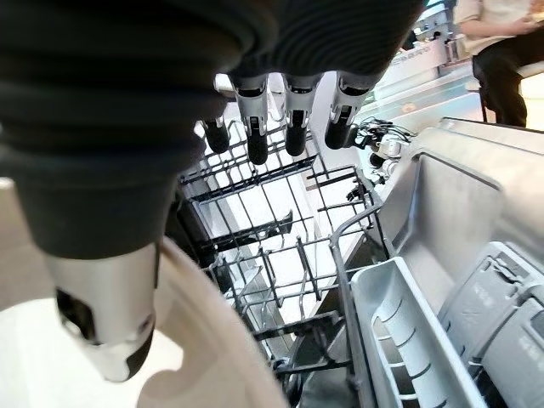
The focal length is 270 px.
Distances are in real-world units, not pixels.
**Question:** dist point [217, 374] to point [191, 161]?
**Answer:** Roughly 113 mm

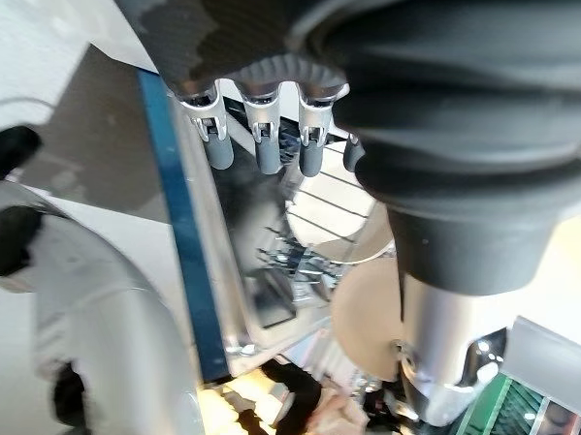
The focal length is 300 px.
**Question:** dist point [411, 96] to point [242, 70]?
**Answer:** Roughly 52 mm

